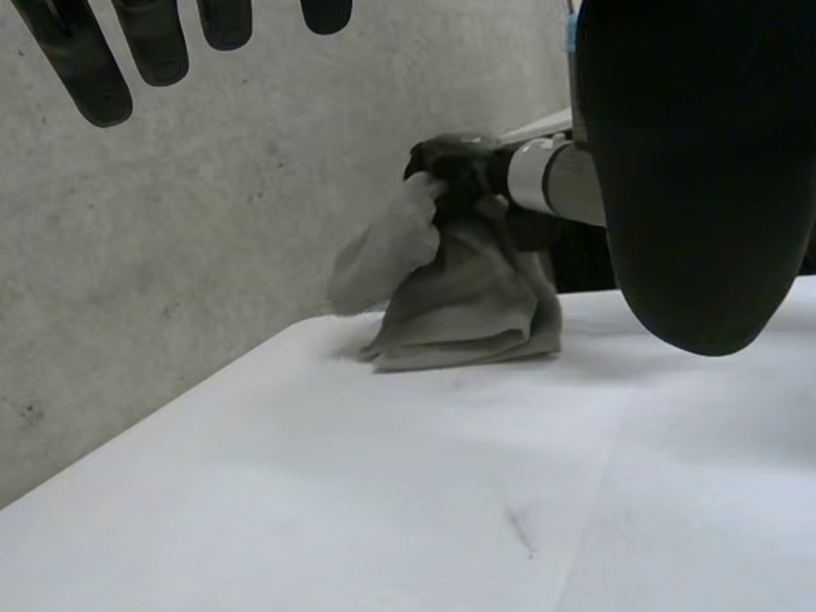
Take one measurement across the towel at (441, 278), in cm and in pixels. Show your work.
Physical size: about 19.2 cm
Endpoints: (430, 176), (451, 365)
Size in pixels = sqrt((451 - 430)^2 + (365 - 176)^2) = 190 px
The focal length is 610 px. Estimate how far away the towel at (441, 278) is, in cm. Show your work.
Distance from the camera = focal length * physical size / size in pixels = 610 * 19.2 / 190 = 61.6 cm
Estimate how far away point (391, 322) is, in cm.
65.5
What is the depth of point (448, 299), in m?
0.607
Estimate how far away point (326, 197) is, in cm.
107.8
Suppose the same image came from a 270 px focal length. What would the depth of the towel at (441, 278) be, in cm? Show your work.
Distance from the camera = focal length * physical size / size in pixels = 270 * 19.2 / 190 = 27.3 cm
